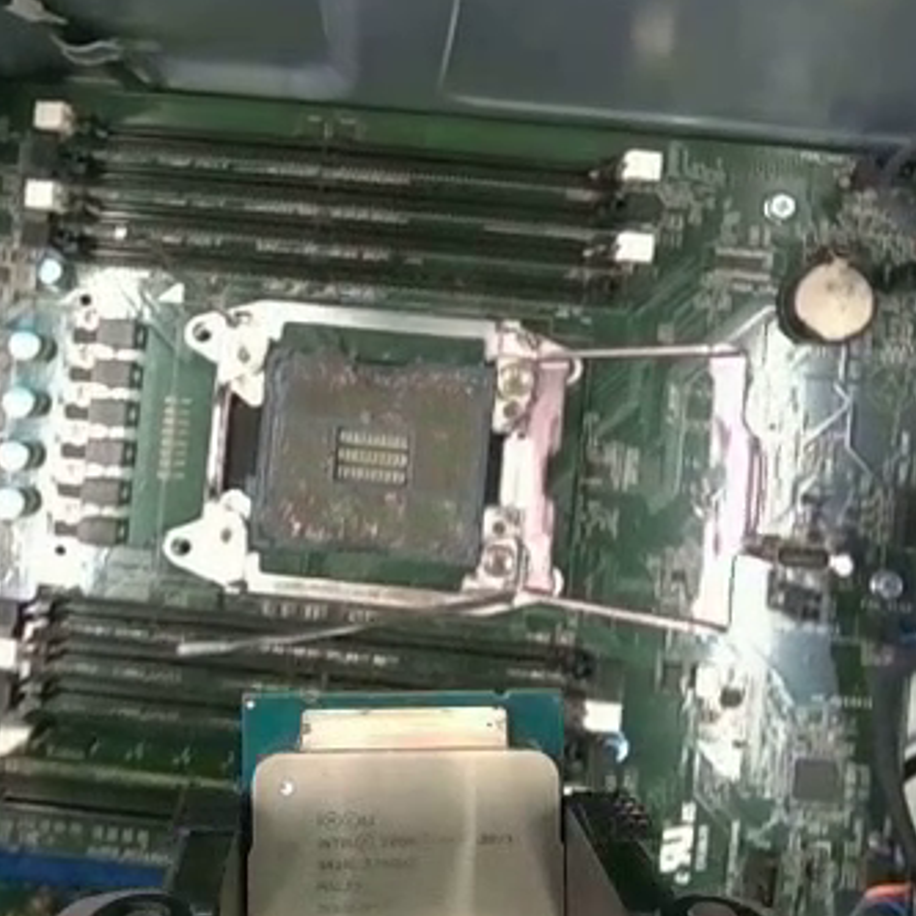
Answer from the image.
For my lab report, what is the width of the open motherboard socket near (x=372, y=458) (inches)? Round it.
3 inches
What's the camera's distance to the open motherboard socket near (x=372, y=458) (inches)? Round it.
11 inches
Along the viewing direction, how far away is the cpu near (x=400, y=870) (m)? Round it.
0.14 metres
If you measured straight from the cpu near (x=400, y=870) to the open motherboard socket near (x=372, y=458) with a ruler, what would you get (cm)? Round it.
15 centimetres
